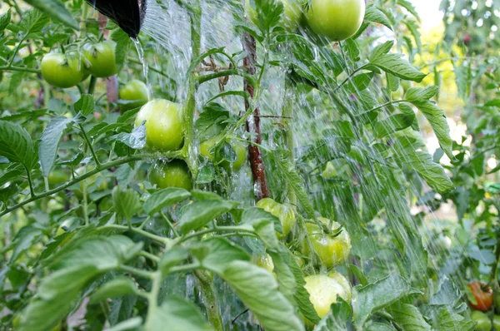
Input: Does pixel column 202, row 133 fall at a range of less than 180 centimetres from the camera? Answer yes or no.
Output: Yes.
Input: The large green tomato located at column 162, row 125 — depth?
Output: The large green tomato located at column 162, row 125 lies at roughly 88.0 centimetres from the camera.
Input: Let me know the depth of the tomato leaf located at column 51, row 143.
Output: Along the camera's viewing axis, the tomato leaf located at column 51, row 143 is 82.3 centimetres out.
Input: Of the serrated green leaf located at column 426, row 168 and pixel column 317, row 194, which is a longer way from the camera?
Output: Out of the serrated green leaf located at column 426, row 168 and pixel column 317, row 194, the one further from the camera is pixel column 317, row 194.
